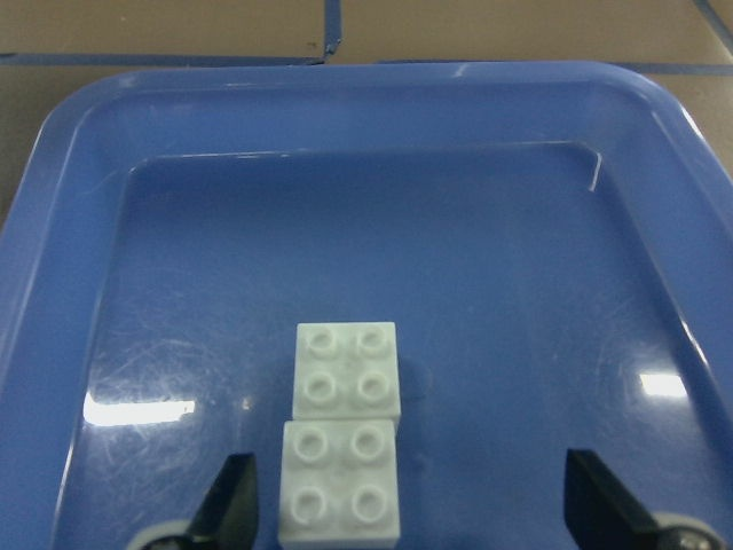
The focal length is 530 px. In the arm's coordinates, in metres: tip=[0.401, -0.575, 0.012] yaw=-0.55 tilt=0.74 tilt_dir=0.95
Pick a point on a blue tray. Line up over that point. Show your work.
Blue tray: at (530, 214)
Where the gripper would land: (406, 478)
Gap right in the picture ≈ 0.061 m
Gap up in the picture ≈ 0.110 m
Picture right, in the arm's axes = (cos(yaw), sin(yaw)) = (cos(-0.55), sin(-0.55)) = (0.853, -0.523)
Picture up, in the arm's axes = (-sin(yaw), cos(yaw)) = (0.523, 0.853)
Move = gap right × picture right + gap up × picture up = 0.061 × (0.853, -0.523) + 0.110 × (0.523, 0.853) = (0.110, 0.062) m
Target = tip + move = (0.401, -0.575) + (0.110, 0.062) = (0.511, -0.513) m
Distance to move = √(0.110² + 0.062²) = 0.126 m
Lined up before moving (within 0.02 m)? 0.126 ≥ 0.02, so no
